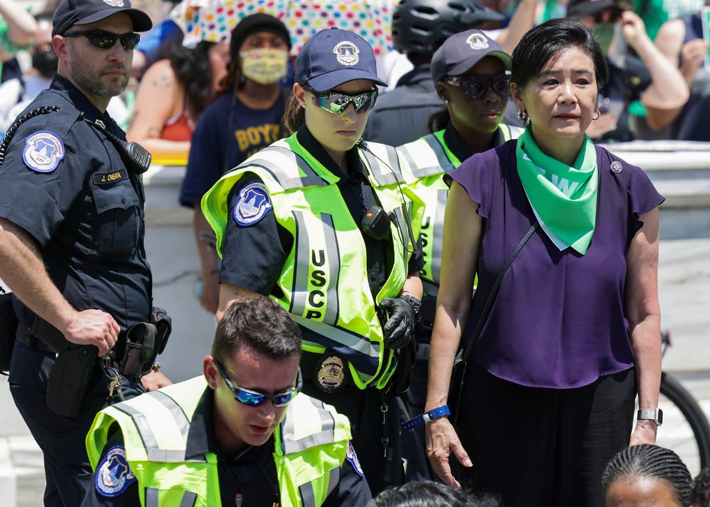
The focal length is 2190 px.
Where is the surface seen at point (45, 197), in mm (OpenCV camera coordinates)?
(-951, -171, 6730)

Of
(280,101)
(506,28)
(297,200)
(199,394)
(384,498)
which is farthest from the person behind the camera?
(506,28)

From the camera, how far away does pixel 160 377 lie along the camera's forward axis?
799cm

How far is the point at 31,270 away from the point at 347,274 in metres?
1.02

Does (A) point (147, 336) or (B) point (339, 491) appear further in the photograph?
(A) point (147, 336)

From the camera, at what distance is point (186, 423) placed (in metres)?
5.71

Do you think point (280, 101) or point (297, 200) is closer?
point (297, 200)

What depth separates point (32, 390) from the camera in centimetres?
715

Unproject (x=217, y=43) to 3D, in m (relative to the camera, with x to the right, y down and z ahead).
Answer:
(-0.80, -1.22, 12.71)

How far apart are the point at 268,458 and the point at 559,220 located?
126 cm

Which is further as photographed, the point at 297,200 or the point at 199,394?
the point at 297,200

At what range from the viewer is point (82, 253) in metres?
7.08

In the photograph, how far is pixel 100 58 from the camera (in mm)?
7363

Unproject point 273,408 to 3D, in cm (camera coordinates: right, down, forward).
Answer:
(-21, 39, 556)

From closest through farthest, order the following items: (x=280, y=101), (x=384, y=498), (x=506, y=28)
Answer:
(x=384, y=498) → (x=280, y=101) → (x=506, y=28)

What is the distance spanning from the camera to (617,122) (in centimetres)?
1365

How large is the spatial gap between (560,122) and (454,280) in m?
0.61

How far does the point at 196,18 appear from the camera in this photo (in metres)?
12.1

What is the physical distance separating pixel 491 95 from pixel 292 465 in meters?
3.18

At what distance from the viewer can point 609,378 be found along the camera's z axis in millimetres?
6613

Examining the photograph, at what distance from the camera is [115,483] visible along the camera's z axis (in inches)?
218

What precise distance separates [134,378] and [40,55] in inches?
249

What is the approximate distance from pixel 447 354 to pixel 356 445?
732 millimetres
